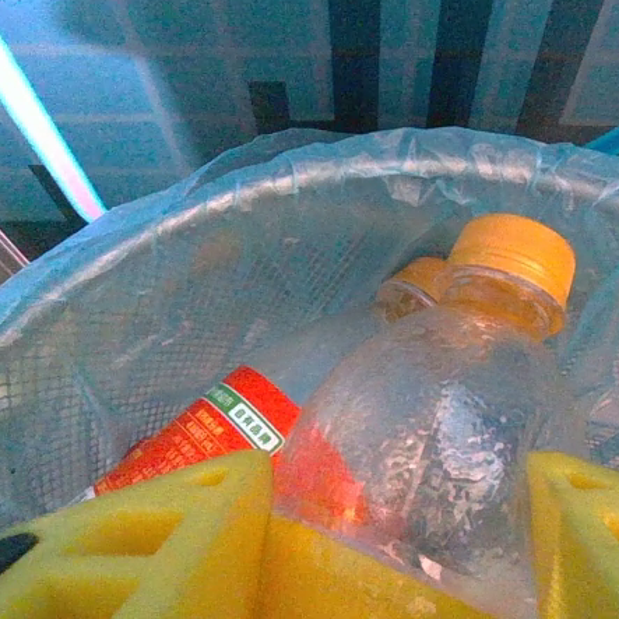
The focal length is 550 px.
Operator: Would a robot be mistaken if it reported that the orange cap at [509, 259] appears left of the red-labelled bottle at [197, 438] in the camera image?
[A] yes
[B] no
Robot: [A]
Operator: Does a tool sliding straight from the orange cap at [509, 259] to the red-labelled bottle at [197, 438] move toward the image's left edge?
[A] no
[B] yes
Robot: [B]
